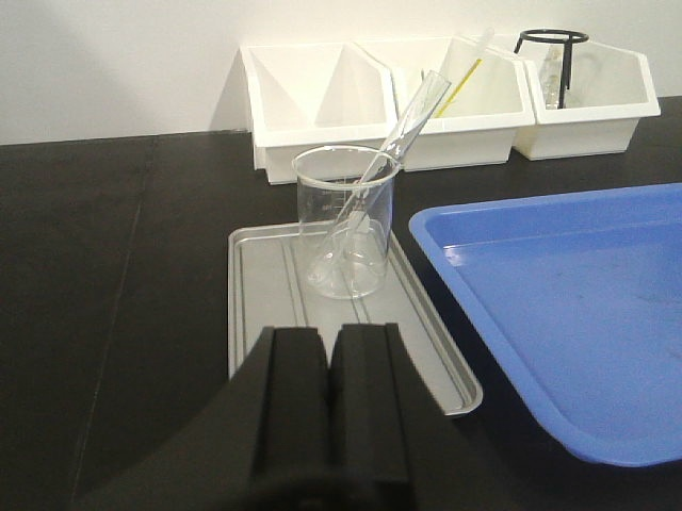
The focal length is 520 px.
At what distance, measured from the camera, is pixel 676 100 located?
85.1cm

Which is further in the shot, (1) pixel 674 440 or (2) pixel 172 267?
(2) pixel 172 267

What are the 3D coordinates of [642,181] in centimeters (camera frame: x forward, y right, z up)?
(58.1, 34.4, 5.8)

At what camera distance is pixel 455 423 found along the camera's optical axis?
298mm

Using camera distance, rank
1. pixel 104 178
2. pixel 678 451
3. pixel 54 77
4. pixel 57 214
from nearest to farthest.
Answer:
1. pixel 678 451
2. pixel 57 214
3. pixel 104 178
4. pixel 54 77

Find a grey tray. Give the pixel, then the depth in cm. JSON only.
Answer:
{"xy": [265, 309], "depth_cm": 38.7}

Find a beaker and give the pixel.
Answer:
(347,212)

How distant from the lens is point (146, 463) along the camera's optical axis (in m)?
0.069

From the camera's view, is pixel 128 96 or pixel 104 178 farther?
pixel 128 96

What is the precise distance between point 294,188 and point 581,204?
286mm

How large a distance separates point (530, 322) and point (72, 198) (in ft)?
1.541

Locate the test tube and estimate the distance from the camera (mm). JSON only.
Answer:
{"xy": [411, 111], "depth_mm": 365}

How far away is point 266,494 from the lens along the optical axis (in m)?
0.064

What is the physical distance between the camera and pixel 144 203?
0.552 meters

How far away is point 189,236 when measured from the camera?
0.489 metres

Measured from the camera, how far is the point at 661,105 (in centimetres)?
82.6

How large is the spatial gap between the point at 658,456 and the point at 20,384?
35.5cm

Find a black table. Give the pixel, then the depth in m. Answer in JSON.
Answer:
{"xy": [129, 267], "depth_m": 0.444}

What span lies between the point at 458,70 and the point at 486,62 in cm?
7.0

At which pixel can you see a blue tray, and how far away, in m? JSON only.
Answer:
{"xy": [574, 309], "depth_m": 0.384}

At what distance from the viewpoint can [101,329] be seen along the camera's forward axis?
0.375m

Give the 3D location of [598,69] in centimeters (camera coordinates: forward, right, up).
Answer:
(68.8, 35.1, 21.5)
